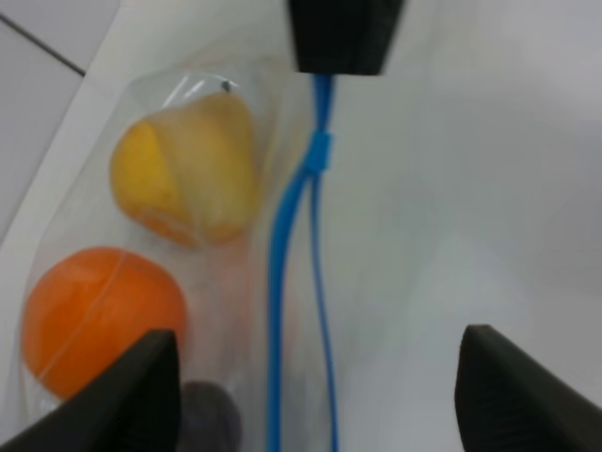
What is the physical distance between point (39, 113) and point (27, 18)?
0.076 metres

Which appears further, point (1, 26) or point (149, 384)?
point (1, 26)

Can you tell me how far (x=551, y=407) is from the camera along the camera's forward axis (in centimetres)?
8.9

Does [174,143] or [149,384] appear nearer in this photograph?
[149,384]

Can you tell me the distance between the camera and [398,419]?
0.250m

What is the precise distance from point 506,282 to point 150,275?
170 mm

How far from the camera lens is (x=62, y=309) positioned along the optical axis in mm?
260

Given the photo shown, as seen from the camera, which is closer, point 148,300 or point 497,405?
point 497,405

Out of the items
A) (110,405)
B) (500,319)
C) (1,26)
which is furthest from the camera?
(1,26)

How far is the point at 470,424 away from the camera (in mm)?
116

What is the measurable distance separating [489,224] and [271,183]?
12.5 centimetres

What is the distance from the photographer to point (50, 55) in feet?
1.588

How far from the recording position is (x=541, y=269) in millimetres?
237

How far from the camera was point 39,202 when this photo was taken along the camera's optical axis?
1.579ft

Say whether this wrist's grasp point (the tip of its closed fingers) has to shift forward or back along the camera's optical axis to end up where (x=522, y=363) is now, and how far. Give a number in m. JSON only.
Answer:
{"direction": "back", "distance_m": 0.021}

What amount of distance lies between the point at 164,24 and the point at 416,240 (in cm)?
30.8

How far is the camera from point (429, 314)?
0.257 metres

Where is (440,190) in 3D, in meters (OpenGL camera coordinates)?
(0.065, 0.019, -0.276)

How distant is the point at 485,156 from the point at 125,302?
0.182 metres

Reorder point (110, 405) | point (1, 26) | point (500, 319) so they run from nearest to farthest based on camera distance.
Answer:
1. point (110, 405)
2. point (500, 319)
3. point (1, 26)

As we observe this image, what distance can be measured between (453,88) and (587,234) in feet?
0.337

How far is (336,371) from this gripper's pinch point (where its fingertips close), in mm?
157

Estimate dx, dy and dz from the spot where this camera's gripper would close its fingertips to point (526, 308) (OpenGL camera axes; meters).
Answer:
(0.087, -0.002, -0.111)

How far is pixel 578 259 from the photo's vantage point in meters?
0.231

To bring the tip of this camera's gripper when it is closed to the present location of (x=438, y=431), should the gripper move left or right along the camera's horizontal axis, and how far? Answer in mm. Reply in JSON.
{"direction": "right", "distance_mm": 51}

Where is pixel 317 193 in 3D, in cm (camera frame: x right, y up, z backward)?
(0.6, 2.0, -32.0)

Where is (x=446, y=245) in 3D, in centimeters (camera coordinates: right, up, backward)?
(6.5, -0.7, -26.4)
